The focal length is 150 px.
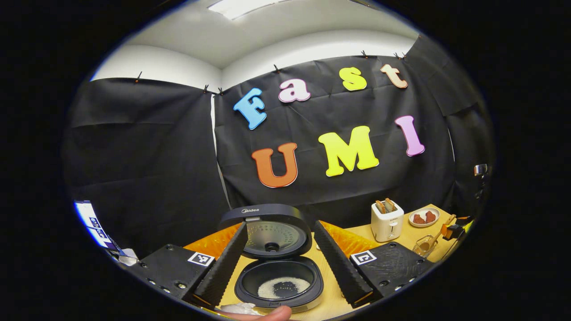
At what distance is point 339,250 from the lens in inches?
3.13

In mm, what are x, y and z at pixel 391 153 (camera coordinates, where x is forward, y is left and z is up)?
(627, -599, 55)

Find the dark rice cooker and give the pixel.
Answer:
[279,286]

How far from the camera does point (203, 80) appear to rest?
131.8 cm

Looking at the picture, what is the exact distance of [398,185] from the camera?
0.602 metres

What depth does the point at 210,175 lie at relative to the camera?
905 millimetres

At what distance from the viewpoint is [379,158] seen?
0.659 m

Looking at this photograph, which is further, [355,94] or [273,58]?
[273,58]

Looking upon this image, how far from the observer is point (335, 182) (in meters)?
0.732

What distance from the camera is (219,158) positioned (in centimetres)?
100.1

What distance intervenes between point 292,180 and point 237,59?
219.7 cm

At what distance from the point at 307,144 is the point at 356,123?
0.337 metres

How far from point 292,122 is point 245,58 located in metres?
1.591

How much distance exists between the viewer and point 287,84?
91.1 cm

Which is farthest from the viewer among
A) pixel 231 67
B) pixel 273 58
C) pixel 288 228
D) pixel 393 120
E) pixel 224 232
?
pixel 231 67

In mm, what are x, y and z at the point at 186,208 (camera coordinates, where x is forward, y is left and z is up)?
(679, 598, -325)

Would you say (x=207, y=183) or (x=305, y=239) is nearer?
(x=305, y=239)

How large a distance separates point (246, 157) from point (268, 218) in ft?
2.564
